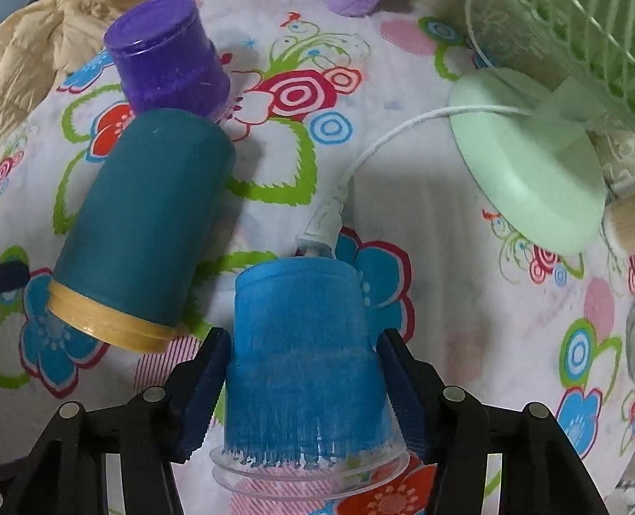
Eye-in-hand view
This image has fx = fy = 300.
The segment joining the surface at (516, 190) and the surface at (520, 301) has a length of 0.071 m.
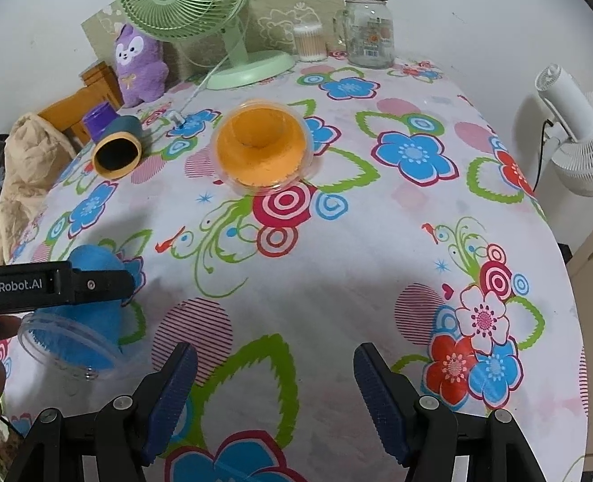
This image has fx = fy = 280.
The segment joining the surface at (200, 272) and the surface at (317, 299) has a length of 0.084 m.
